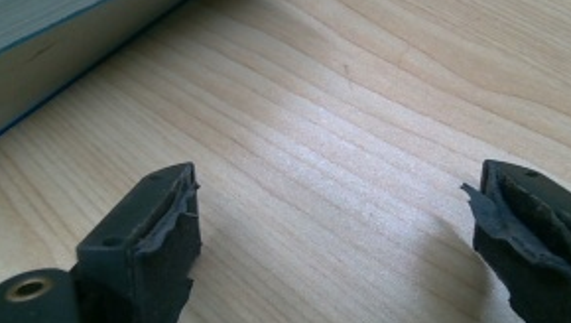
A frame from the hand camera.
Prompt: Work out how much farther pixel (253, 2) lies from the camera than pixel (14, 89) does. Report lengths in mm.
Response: 33 mm

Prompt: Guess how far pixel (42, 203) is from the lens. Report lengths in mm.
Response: 113 mm

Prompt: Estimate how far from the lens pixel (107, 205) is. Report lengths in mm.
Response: 112 mm

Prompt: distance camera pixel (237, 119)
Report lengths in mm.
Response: 125 mm

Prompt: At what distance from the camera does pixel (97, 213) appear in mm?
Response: 111 mm

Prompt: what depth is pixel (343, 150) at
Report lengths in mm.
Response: 120 mm

